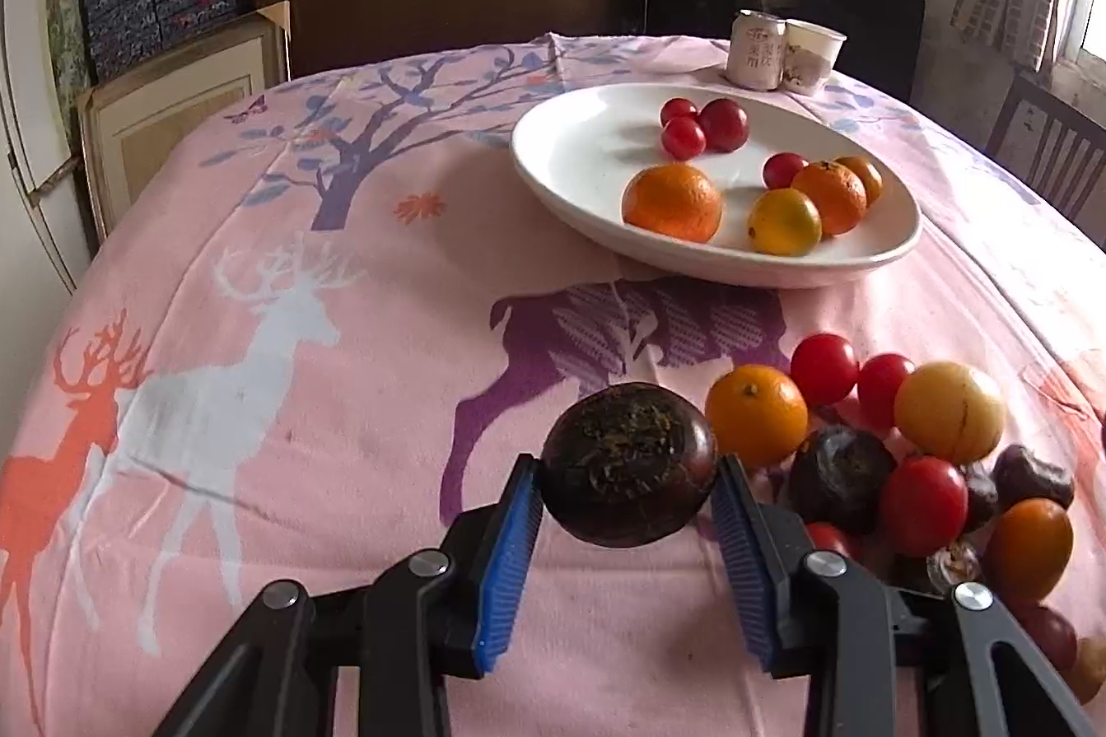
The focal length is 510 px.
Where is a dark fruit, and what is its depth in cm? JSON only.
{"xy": [630, 457], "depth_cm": 11.0}
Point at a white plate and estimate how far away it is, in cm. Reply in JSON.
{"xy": [580, 145], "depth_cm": 32.4}
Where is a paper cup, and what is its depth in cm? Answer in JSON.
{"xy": [813, 48], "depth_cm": 48.2}
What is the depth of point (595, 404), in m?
0.12
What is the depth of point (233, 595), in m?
0.11
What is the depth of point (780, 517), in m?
0.09
